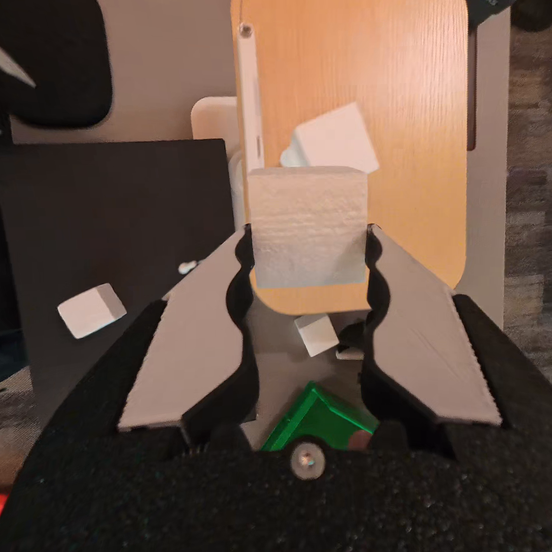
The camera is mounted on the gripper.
(1) Along the viewing direction, how far away is the spot at x=44, y=229 in cm? Write numbers in words.
Solution: Forty-five centimetres.
(2) Please report the distance between the lens and the spot at x=44, y=374. Measure in cm. Write numbers in words.
Solution: Forty-seven centimetres.
(3) Give me the depth of the spot at x=400, y=335. Measure in cm. Write numbers in words.
Solution: Eight centimetres.
(4) Which one is more in the foreground, the spot at x=496, y=156 or the spot at x=365, y=521?
Solution: The spot at x=365, y=521.
